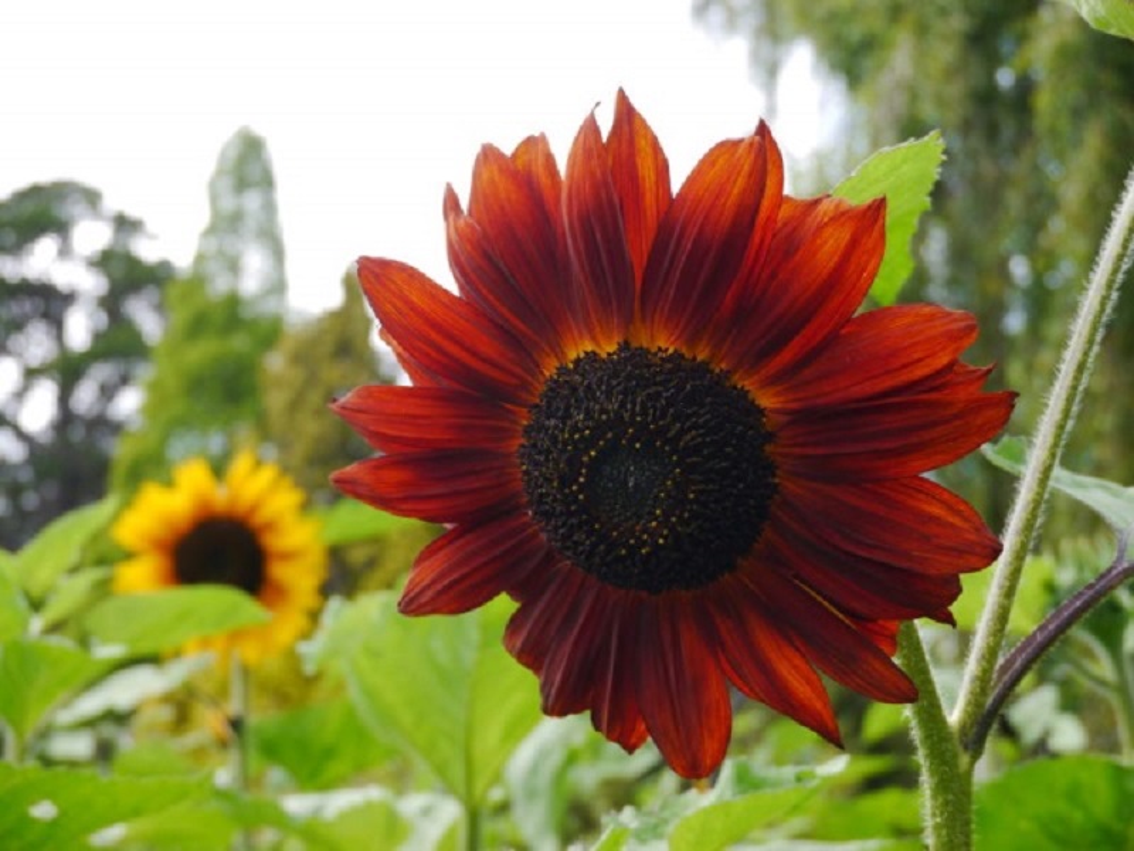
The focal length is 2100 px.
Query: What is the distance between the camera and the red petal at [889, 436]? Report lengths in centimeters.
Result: 50.1
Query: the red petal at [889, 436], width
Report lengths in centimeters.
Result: 1.9
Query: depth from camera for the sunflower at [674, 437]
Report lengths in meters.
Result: 0.536
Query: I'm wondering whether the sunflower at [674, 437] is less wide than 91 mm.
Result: nope
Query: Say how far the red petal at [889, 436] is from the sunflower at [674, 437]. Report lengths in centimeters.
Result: 6.1
